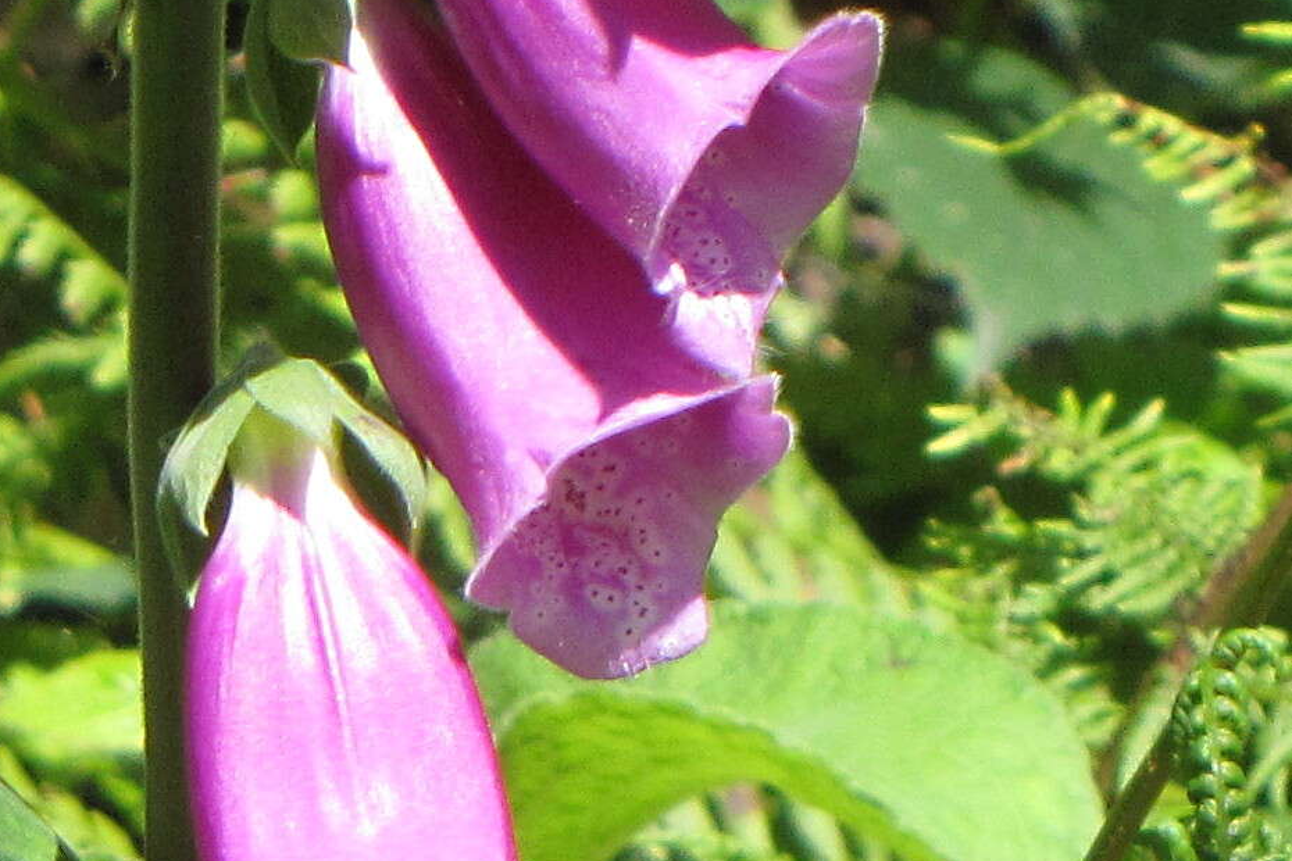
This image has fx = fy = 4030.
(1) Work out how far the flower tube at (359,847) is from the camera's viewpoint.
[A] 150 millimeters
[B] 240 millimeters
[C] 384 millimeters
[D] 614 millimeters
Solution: [B] 240 millimeters
